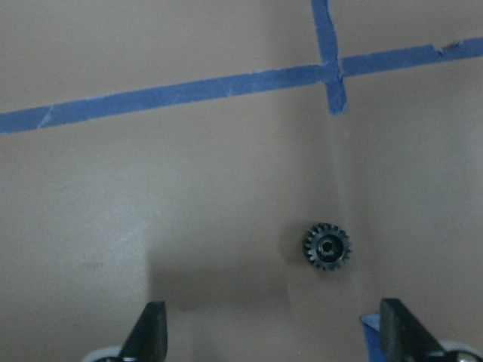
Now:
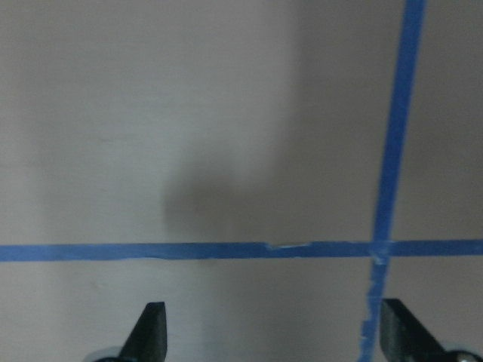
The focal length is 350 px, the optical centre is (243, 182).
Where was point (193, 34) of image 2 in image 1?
out of view
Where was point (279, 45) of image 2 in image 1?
out of view
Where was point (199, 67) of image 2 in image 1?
out of view
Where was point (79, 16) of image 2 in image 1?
out of view
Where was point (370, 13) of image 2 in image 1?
out of view
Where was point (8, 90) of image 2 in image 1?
out of view
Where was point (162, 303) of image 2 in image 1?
on the gripper
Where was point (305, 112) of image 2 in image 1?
out of view
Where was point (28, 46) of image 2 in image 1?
out of view
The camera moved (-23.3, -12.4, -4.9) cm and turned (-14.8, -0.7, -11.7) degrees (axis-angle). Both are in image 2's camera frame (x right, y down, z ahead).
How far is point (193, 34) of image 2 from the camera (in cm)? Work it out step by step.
Same point in image 1: out of view, so can't triangulate
Depth: about 16.5 cm
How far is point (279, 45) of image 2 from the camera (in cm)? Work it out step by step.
Same point in image 1: out of view, so can't triangulate
Depth: about 16.7 cm
